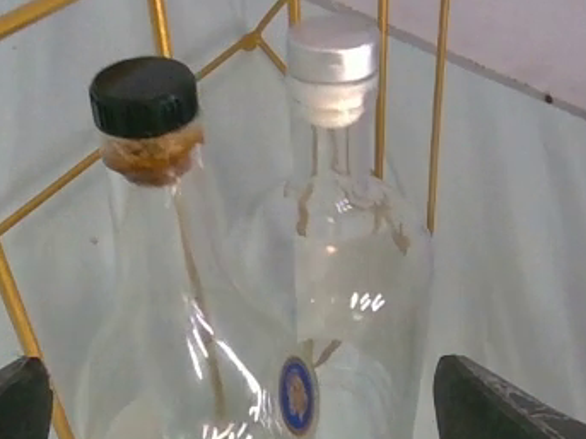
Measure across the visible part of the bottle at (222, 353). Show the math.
Real span ≈ 7.1 cm
Edge pixels: (91, 349), (299, 356)
Apparent span = √((299 - 91)² + (356 - 349)²) = 208 px
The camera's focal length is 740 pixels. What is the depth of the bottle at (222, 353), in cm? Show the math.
Depth = focal length · real span / apparent span = 740 · 7.1 / 208 = 25.3 cm
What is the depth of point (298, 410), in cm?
25.5
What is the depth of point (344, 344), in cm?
30.8
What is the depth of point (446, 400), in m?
0.141
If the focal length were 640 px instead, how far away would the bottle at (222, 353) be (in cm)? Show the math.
Depth = focal length · real span / apparent span = 640 · 7.1 / 208 = 21.8 cm
